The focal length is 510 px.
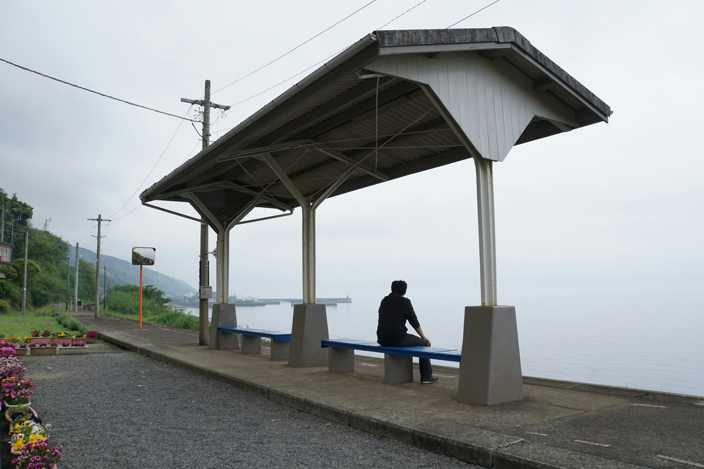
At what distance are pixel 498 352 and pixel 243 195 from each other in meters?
8.19

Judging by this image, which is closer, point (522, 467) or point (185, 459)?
point (522, 467)

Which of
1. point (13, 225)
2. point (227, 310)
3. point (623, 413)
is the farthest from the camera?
point (13, 225)

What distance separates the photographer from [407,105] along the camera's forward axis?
6980mm

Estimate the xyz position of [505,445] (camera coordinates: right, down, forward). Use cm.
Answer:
(114, 156, 377)

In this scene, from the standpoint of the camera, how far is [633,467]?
3.24 m

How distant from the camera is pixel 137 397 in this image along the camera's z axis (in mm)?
6758

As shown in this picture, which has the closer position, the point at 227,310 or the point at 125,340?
the point at 227,310

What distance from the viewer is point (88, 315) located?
36.1 m

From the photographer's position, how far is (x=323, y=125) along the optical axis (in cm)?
795

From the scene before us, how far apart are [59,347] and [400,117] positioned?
1068 cm

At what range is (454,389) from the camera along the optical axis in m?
6.32

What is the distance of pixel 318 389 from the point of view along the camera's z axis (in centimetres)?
645

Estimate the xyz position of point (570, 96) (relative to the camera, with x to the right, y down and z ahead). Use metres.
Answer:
(2.89, -1.82, 6.73)

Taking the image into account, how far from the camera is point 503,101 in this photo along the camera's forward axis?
6.36 meters

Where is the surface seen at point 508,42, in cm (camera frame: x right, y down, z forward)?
(182, -224, 593)

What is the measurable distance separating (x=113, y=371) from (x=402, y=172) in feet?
20.9

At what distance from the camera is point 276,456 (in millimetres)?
4113

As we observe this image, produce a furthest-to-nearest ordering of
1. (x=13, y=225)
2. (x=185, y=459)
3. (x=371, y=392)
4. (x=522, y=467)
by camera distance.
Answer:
(x=13, y=225), (x=371, y=392), (x=185, y=459), (x=522, y=467)

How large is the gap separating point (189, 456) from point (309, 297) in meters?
5.19

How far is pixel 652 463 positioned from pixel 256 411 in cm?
396

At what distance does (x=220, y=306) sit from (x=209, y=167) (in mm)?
3876

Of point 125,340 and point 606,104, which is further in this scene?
point 125,340
